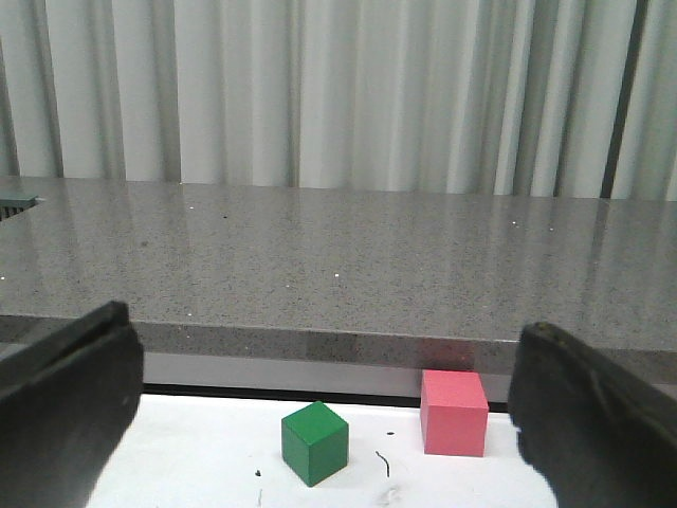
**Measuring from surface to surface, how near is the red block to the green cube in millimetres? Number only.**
78

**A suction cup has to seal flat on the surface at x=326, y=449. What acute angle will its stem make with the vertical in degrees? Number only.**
88

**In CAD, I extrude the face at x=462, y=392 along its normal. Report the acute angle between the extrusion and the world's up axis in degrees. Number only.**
1

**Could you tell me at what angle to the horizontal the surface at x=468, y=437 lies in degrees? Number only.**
90

